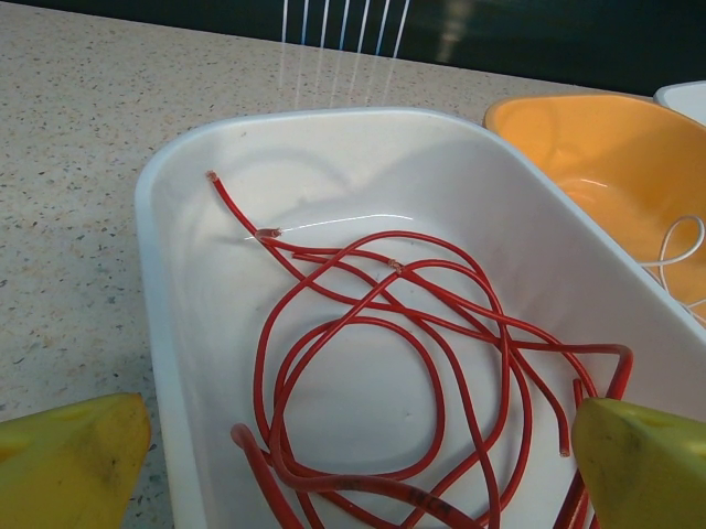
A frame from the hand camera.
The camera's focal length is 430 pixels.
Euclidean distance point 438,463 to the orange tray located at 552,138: 0.218 metres
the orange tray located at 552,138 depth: 0.277 metres
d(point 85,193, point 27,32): 0.207 metres
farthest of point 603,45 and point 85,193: Point 603,45
